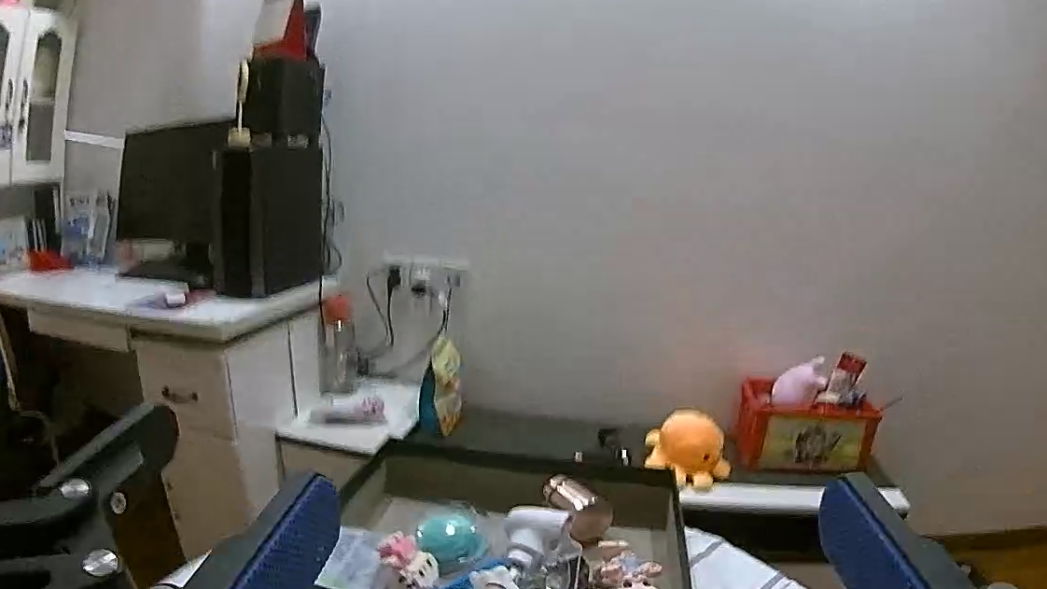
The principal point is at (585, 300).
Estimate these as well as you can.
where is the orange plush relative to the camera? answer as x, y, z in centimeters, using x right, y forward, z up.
[23.9, 118.7, -27.3]

